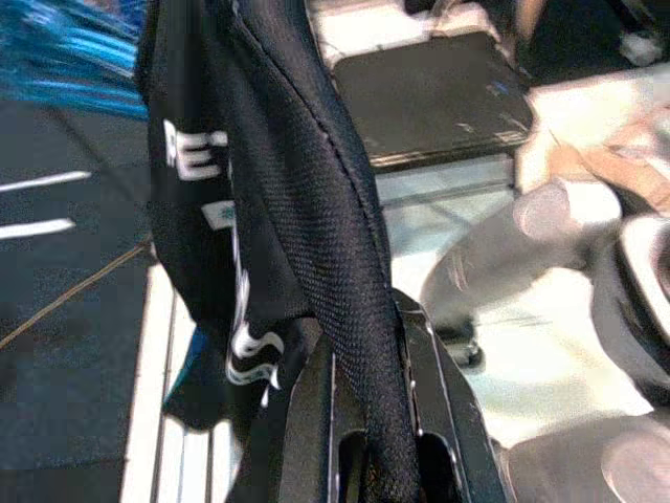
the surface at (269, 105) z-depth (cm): 7.9
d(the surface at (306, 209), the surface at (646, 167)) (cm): 126.4
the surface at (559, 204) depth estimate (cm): 37.7
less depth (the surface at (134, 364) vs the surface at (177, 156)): surface at (177, 156)
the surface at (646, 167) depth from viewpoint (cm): 105.3
